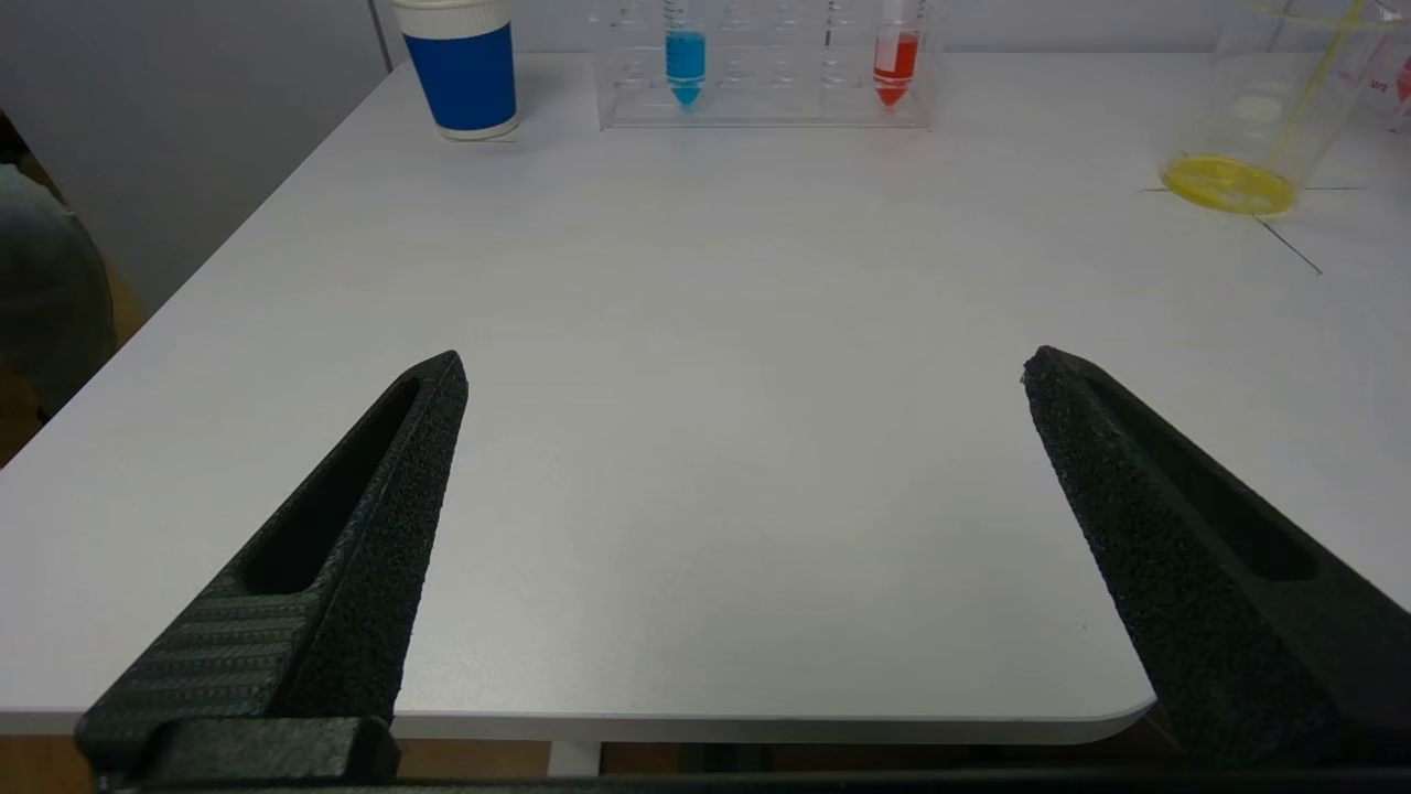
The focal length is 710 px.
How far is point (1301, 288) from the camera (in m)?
0.364
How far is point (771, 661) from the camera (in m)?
0.221
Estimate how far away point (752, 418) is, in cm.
29.9
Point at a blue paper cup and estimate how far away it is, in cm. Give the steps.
Pixel: (463, 97)
Opposite edges: (417, 71), (513, 63)
Size in pixels = √((513 − 417)² + (71 − 63)²) = 96 px
Real size ≈ 6.4 cm
Distance from the camera = focal length × real size ÷ size in pixels = 710 × 6.4 ÷ 96 = 47.3 cm
